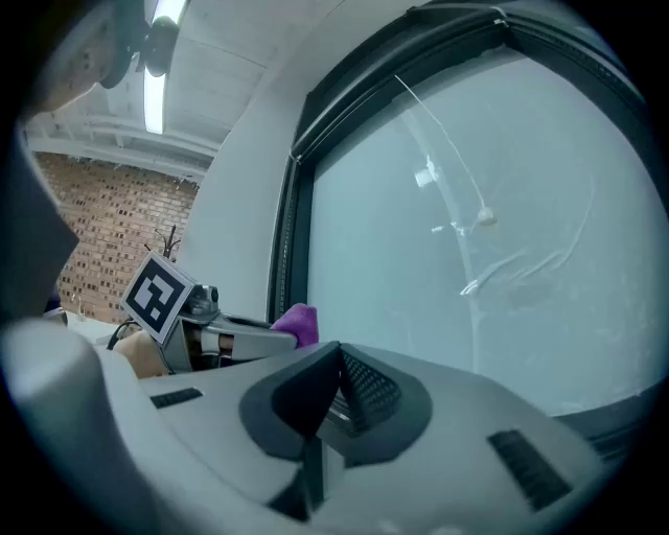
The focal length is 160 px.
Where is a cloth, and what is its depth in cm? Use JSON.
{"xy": [297, 322], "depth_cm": 19.2}
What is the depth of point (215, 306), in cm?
17.2
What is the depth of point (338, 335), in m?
0.341
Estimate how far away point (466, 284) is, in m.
0.178
